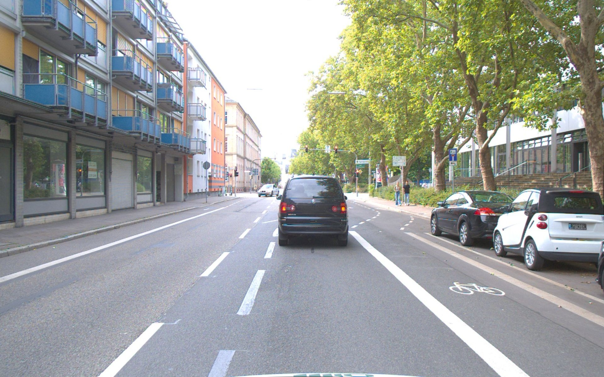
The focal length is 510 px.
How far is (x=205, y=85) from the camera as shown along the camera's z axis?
43407mm

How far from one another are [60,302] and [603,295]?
762 centimetres

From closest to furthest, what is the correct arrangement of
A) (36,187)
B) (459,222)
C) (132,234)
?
(459,222), (132,234), (36,187)

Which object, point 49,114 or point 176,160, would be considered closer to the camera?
point 49,114

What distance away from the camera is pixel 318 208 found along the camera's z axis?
11.9m

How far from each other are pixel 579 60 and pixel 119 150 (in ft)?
68.6

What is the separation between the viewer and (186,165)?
40975 mm

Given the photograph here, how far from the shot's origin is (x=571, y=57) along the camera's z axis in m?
14.9

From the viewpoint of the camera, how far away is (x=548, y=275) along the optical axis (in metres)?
9.05

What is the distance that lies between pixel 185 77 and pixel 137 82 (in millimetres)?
15221

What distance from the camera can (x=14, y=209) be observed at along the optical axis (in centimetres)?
1629

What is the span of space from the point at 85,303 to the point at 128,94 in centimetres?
2233

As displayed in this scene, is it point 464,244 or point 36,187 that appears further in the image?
point 36,187

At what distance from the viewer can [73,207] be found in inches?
803

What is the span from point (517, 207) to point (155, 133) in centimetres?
2072

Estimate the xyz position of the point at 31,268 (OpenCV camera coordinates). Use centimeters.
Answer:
(-533, 152, 982)

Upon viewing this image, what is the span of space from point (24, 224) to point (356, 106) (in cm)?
3762

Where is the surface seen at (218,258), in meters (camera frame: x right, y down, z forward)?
(-1.83, 1.43, 10.49)

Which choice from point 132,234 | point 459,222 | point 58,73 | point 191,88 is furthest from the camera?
point 191,88

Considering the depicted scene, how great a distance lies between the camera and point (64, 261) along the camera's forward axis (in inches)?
419

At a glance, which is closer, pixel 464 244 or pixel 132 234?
pixel 464 244

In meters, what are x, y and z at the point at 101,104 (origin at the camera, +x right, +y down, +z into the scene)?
(-7.97, -2.98, 19.66)

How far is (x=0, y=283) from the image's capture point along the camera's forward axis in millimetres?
8214
